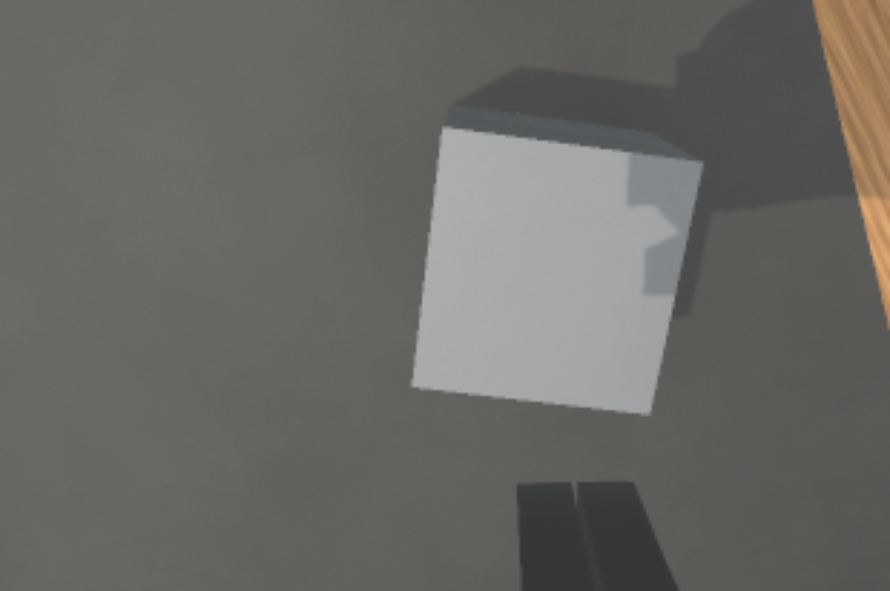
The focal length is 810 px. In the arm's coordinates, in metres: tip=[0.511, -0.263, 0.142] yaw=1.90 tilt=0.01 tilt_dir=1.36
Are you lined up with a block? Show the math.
Block: pixel (552, 259)
Spot straight below the gripper: (534, 317)
Offset right in the image ≈ 0.004 m
Offset up in the image ≈ 0.012 m
Image right, in the arm's axes = (cos(yaw), sin(yaw)) = (cos(1.90), sin(1.90)) = (-0.323, 0.946)
Image up, in the arm's axes = (-sin(yaw), cos(yaw)) = (-0.946, -0.323)
Move = offset right × image right + offset up × image up = 0.004 × (-0.323, 0.946) + 0.012 × (-0.946, -0.323) = (-0.013, 0.000) m
New position = tip + move = (0.511, -0.263) + (-0.013, 0.000) = (0.498, -0.263) m
Length of the move = √((-0.013)² + 0.000²) = 0.013 m
Lined up (within 0.02 m)? 0.013 < 0.02, so yes
